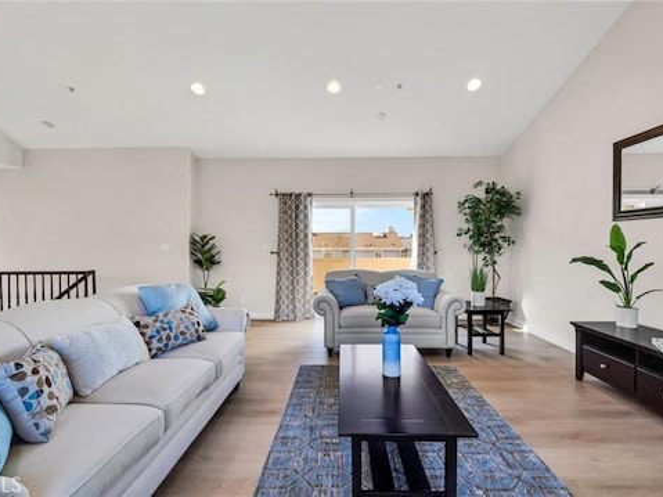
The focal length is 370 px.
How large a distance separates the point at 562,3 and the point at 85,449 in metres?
4.57

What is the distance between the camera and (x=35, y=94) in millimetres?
4563

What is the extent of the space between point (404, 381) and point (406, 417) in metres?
0.46

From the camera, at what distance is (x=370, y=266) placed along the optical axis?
20.8 feet

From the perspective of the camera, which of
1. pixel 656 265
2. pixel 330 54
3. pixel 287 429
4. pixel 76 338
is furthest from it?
pixel 330 54

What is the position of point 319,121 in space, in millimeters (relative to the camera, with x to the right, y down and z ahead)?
(-159, -1709, 4990)

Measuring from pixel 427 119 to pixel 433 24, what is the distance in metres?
1.58

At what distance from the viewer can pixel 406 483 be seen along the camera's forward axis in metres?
1.86

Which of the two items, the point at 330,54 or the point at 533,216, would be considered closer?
the point at 330,54

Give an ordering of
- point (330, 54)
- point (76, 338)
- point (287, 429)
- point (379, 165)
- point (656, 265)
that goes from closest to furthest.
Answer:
point (76, 338)
point (287, 429)
point (656, 265)
point (330, 54)
point (379, 165)

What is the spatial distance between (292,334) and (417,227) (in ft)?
8.44

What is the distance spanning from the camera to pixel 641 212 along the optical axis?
325cm

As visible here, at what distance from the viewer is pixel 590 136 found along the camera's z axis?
391 centimetres

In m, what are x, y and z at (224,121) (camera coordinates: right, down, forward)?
(-1.43, -1.72, 5.05)

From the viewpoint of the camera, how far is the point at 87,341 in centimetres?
198

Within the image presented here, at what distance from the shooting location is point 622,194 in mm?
3466

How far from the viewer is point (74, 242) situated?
5880 millimetres

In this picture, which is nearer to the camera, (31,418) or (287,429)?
(31,418)

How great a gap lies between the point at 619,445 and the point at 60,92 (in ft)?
20.7

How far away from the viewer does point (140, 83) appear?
14.2ft

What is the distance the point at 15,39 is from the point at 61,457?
4322 mm

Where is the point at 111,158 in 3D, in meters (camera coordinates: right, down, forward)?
(-3.41, -1.40, 5.82)

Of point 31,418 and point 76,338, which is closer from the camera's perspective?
point 31,418
